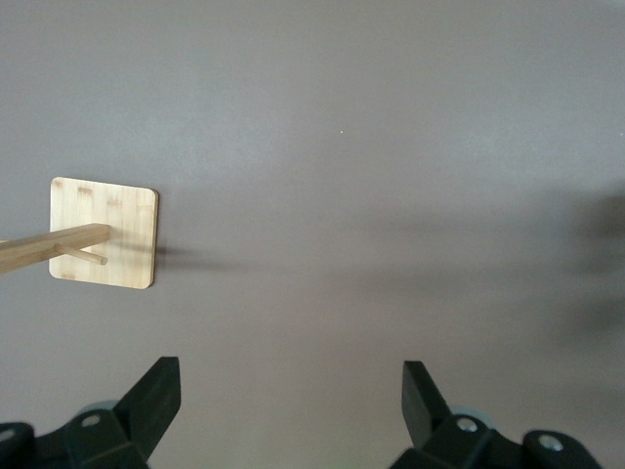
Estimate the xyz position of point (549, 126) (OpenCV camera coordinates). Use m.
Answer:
(0.361, -0.173, 0.580)

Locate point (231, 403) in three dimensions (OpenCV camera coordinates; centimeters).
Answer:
(-14.4, 28.2, 64.7)

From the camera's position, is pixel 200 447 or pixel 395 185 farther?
pixel 200 447

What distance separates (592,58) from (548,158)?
157 millimetres

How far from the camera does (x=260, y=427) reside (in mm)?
655

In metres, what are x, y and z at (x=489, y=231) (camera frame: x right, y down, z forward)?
(0.279, -0.012, 0.605)

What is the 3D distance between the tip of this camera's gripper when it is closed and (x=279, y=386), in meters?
0.52

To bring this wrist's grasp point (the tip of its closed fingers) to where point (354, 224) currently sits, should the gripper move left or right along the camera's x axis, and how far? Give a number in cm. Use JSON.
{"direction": "right", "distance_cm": 7.3}

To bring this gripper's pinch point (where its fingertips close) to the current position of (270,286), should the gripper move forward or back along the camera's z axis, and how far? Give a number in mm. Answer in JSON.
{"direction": "forward", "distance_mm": 451}

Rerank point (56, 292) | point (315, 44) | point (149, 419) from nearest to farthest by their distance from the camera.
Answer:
point (149, 419) → point (315, 44) → point (56, 292)

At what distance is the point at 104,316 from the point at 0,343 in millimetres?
184

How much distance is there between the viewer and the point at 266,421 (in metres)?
0.65

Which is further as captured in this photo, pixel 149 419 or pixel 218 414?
pixel 218 414

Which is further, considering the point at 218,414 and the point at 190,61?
the point at 218,414

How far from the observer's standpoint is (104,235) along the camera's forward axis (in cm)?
57.6

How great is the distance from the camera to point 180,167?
0.58 meters

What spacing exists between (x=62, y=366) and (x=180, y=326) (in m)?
0.21

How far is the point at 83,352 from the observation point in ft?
2.07

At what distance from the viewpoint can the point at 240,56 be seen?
0.56 m

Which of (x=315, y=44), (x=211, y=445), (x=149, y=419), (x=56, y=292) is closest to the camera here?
(x=149, y=419)

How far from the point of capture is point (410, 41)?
0.56 m

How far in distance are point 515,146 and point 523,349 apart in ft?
1.11

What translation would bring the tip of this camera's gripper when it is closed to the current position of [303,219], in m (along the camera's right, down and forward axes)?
(-0.009, -0.093, 0.435)

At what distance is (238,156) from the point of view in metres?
0.58

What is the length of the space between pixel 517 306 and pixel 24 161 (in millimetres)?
819

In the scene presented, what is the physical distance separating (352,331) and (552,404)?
14.83 inches

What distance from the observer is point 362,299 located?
2.034ft
